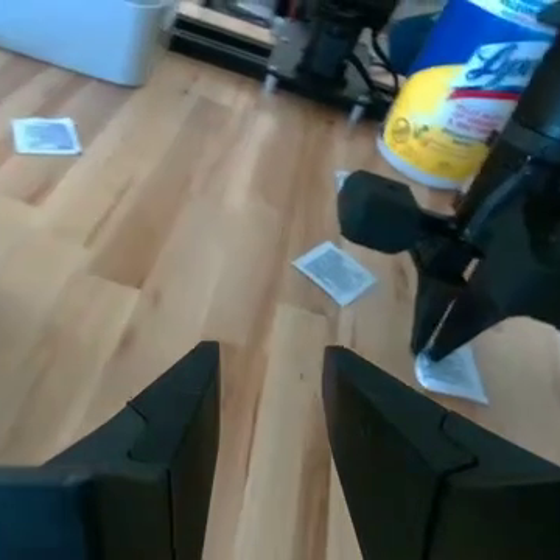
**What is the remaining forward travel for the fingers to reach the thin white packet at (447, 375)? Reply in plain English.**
In the gripper's forward direction, the gap from the tips to the thin white packet at (447, 375) measures 20.3 centimetres.

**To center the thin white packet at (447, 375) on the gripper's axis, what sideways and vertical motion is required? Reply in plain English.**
To point right at the thin white packet at (447, 375), I need to shift 13.3 centimetres to the right and 11.9 centimetres down.

